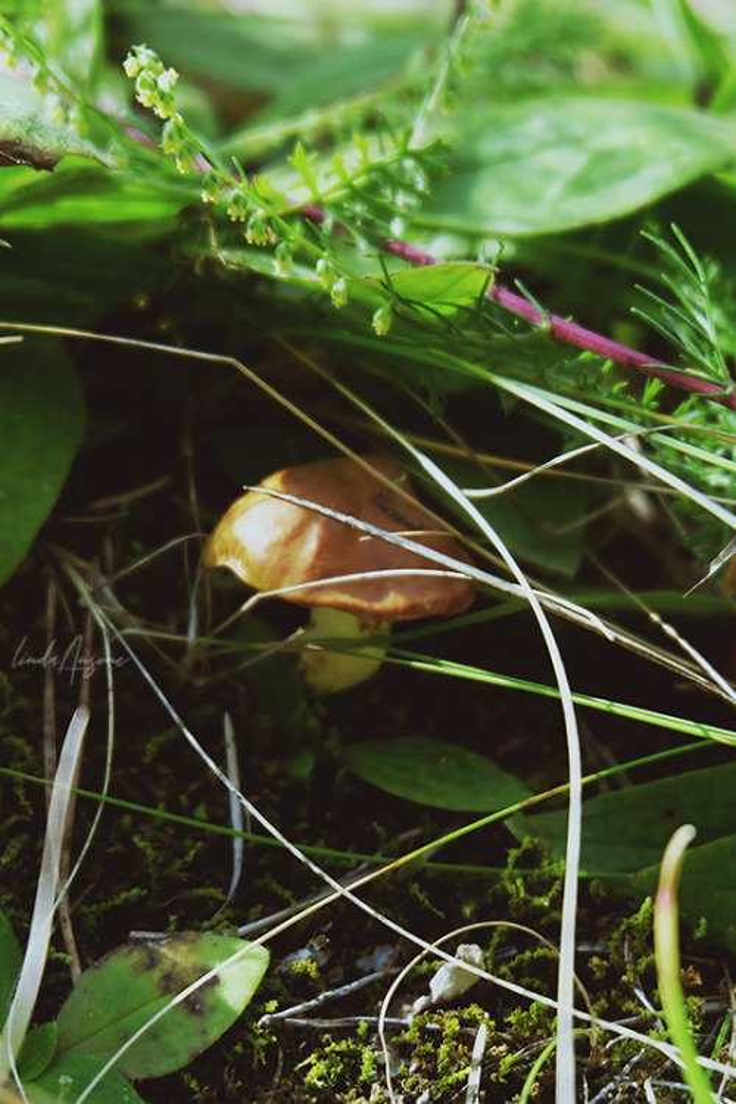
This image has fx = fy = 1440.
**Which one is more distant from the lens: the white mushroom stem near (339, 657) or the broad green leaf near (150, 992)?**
the white mushroom stem

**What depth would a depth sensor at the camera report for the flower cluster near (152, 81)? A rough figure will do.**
0.23 meters

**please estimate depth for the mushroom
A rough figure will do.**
0.25 meters

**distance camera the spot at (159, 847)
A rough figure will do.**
0.25 meters

